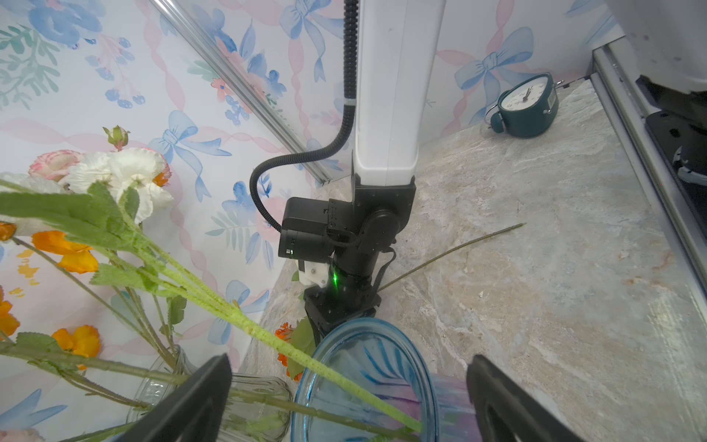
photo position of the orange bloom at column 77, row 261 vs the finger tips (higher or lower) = Higher.
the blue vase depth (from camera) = 17.8 centimetres.
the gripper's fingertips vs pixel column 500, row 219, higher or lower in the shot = Lower.
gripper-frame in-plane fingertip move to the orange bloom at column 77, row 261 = 28.2 centimetres left; 5.9 centimetres down.
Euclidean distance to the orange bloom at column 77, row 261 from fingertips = 32.6 centimetres.
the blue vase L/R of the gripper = Right.
